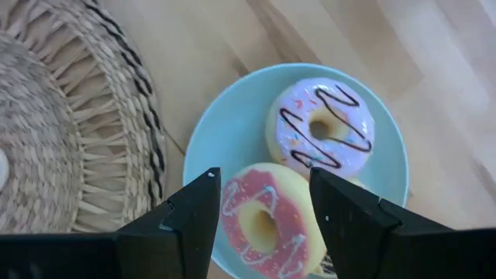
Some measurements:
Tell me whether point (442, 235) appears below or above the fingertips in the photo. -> Below
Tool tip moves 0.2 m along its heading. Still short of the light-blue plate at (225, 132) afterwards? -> No
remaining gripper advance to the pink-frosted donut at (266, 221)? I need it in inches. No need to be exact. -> Roughly 2 in
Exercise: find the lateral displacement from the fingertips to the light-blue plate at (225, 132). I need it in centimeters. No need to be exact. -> Left 3 cm
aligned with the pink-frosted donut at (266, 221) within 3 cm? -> No
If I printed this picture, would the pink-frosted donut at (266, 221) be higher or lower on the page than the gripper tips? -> Lower
